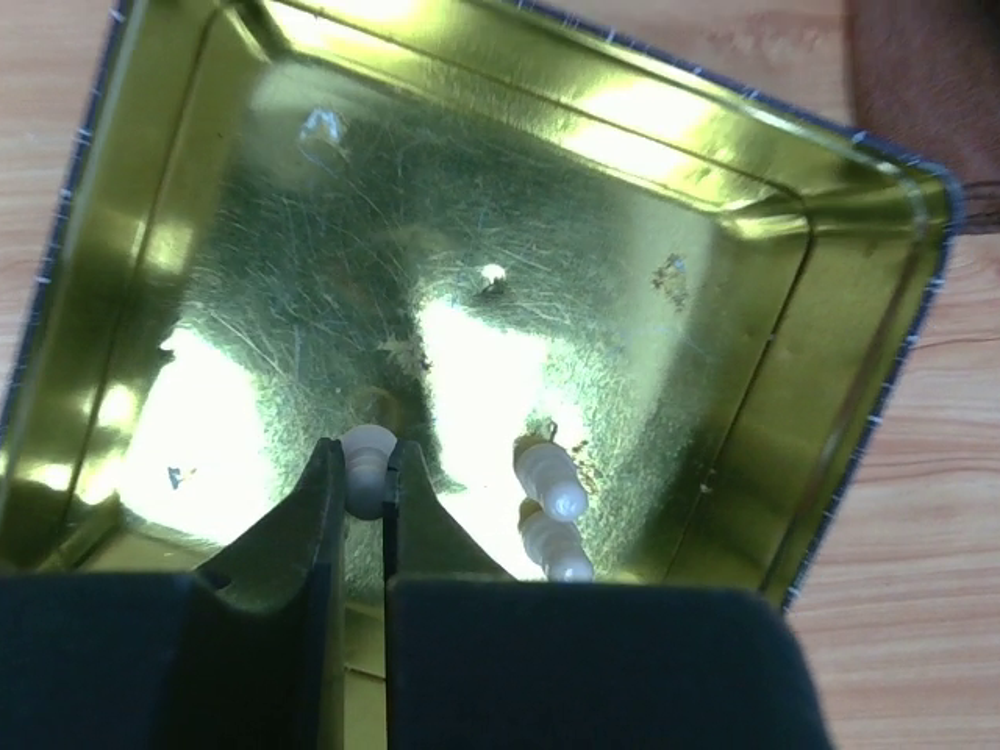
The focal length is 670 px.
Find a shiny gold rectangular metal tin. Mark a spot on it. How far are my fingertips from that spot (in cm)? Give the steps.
Where the fingertips would meet: at (374, 459), depth ≈ 14.9 cm
Shiny gold rectangular metal tin: at (438, 222), depth ≈ 17.8 cm
Forward = object depth - fingertip depth = 17.8 - 14.9 = 2.9 cm
Right of the fingertips ≈ 1.6 cm
Down from the fingertips ≈ -5.9 cm
Total distance = √(forward² + right² + down²) = √(2.9² + 1.6² + (-5.9)²) = 6.8 cm
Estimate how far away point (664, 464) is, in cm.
18.9
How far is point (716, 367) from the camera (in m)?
0.184
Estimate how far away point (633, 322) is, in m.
0.182
